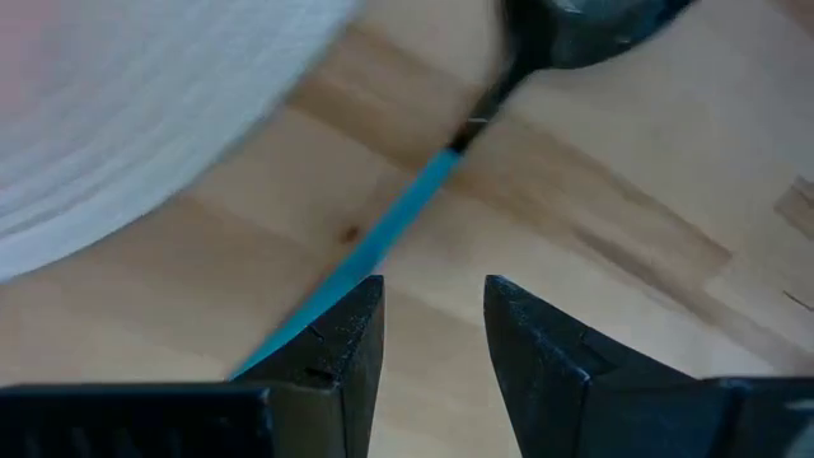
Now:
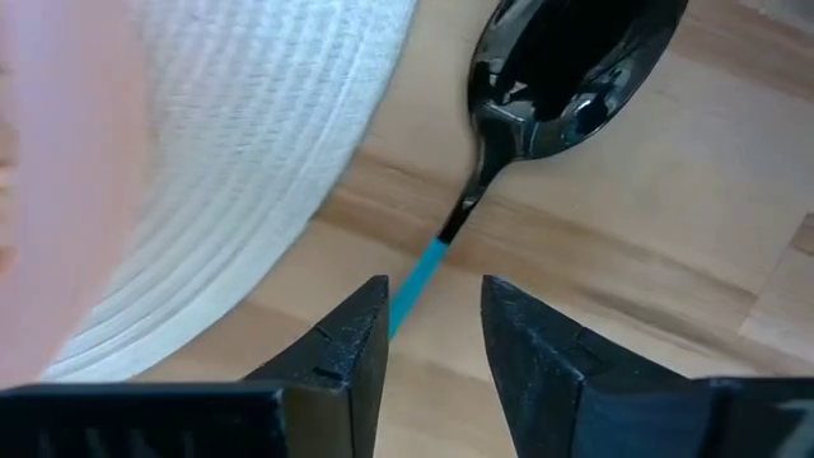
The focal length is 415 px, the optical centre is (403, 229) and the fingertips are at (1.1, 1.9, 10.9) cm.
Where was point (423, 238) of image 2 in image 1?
[421, 150]
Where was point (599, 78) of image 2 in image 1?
out of view
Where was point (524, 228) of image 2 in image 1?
[530, 151]
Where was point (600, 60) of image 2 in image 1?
out of view
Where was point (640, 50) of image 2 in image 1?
out of view
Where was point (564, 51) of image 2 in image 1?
out of view
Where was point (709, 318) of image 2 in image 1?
[680, 270]
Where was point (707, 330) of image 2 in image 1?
[675, 281]
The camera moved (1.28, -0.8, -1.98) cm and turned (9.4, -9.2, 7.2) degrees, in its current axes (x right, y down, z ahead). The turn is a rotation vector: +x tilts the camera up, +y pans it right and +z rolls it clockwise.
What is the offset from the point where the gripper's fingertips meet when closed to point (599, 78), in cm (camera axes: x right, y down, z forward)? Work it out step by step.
Match in image 1: out of view, so can't triangulate
Depth by eye ≈ 10.9 cm
Right of the camera = (x - centre x) * depth / focal length = (599 - 403) * 10.9 / 415 = 5.1 cm
Down from the camera = (y - centre y) * depth / focal length = (78 - 229) * 10.9 / 415 = -4.0 cm
Offset = (right, down, depth) - fingertips = (5.1, -4.0, 10.9) - (1.1, 1.9, 10.9) = (4.0, -5.9, 0.0) cm
If I closed now, would that point be between the fingertips? no
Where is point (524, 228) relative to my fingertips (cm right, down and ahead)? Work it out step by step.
Match in image 1: (530, 151)
Lens distortion: small
Corrected for the turn = (530, 151) rotated by (-9.4, 9.2, -7.2) degrees = (596, 197)
Disparity in x = 596 - 524 = 72 px
Pixels from centre = 596 - 403 = 193 px
Depth = (focal length * move right - pixels from centre * move ahead) / disparity = (415 * 1.28 - 193 * (-1.98)) / 72 = (531.2 - (-382.14)) / 72 = 913.34 / 72 = 12.7 cm
Right of the camera = (x - centre x) * depth / focal length = (524 - 403) * 12.7 / 415 = 3.7 cm
Down from the camera = (y - centre y) * depth / focal length = (228 - 229) * 12.7 / 415 = 0.0 cm
Offset = (right, down, depth) - fingertips = (3.7, 0.0, 12.7) - (1.1, 1.9, 10.9) = (2.6, -1.9, 1.8) cm
If I closed now, would that point be between the fingertips? no
